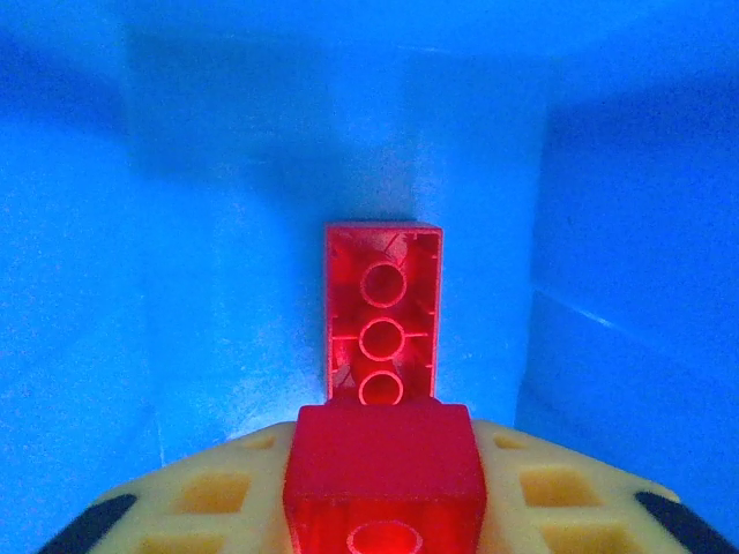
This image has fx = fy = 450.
red lego (x, y)	(382, 479)
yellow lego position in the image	No yellow lego visible
closer to viewer the spot at (40, 135) vs the spot at (465, 91)	spot at (40, 135)
